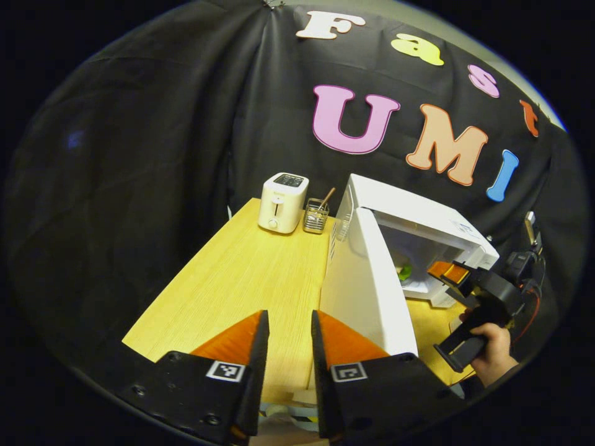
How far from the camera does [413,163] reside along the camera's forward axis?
614 millimetres

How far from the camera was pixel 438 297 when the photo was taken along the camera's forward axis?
1.310 ft

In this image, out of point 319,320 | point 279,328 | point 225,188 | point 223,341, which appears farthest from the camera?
point 225,188

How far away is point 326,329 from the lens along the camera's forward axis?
0.369 feet

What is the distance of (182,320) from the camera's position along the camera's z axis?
0.903ft

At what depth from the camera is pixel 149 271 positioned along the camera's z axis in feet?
1.526

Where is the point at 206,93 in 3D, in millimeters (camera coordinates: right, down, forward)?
(-291, -481, 462)

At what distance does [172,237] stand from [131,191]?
0.792ft

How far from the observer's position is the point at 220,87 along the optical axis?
1.647 ft

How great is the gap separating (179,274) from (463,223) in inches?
28.42

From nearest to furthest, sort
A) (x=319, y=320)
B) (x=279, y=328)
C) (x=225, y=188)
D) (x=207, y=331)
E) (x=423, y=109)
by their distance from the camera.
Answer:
(x=319, y=320)
(x=207, y=331)
(x=279, y=328)
(x=423, y=109)
(x=225, y=188)

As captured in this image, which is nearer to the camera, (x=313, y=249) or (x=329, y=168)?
(x=313, y=249)

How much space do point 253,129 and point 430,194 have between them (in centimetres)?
76.0

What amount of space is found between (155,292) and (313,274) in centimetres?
52.7

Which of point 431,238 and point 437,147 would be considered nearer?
point 431,238

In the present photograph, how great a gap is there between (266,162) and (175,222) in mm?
437

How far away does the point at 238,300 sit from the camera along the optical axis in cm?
35.8

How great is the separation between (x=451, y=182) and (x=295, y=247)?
0.679m

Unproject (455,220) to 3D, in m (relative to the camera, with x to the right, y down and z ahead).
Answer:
(0.421, -0.011, 0.402)

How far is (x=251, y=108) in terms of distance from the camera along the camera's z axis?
644 millimetres

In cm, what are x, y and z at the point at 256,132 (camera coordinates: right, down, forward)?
(-15.9, -40.8, 70.2)

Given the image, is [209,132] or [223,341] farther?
[209,132]

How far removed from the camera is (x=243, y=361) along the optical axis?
73 mm
